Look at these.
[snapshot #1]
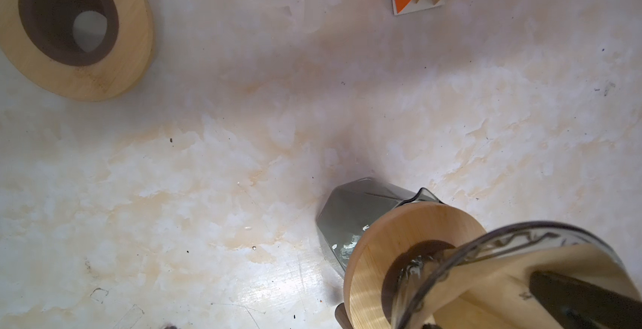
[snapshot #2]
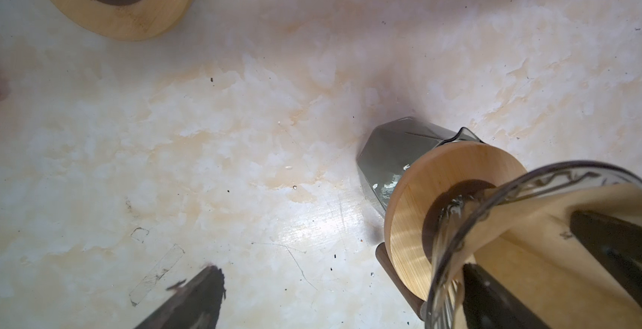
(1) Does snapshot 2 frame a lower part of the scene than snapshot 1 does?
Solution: yes
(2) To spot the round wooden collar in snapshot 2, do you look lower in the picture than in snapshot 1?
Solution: no
